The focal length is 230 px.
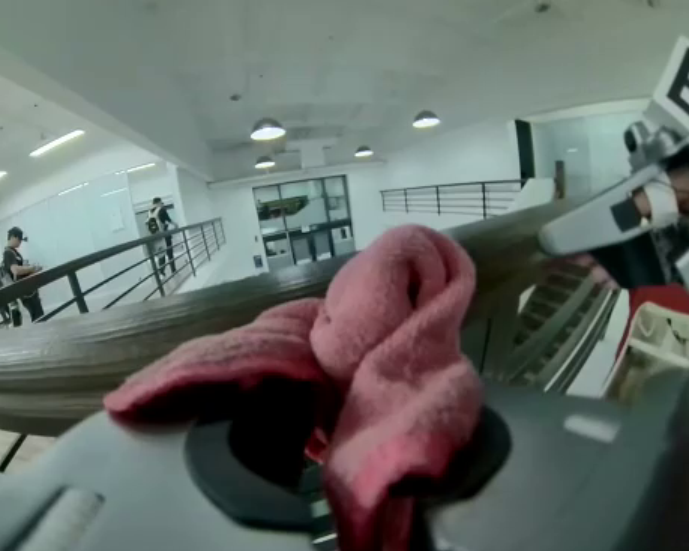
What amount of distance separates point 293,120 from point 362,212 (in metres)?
4.167

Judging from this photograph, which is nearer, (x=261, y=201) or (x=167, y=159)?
(x=167, y=159)

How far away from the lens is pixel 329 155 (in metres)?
6.964

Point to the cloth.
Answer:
[388, 341]

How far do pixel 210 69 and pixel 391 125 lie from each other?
5478 millimetres

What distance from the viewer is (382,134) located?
6.732 metres

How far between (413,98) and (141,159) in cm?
640.2

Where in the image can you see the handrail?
(65, 362)

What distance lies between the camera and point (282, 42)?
7.543ft

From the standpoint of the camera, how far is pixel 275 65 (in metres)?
2.807

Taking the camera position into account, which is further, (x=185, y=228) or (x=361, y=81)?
(x=361, y=81)

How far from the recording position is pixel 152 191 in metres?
3.273

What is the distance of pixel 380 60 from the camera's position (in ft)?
10.130

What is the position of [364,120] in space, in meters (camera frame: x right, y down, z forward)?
(0.614, -4.540, 5.713)

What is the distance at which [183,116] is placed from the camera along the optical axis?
290.9 cm

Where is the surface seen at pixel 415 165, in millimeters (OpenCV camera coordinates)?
(2147, -3242, 6103)

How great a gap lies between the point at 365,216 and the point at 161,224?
6.652 metres

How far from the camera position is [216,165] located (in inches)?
229.84

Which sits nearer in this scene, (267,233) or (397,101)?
(397,101)
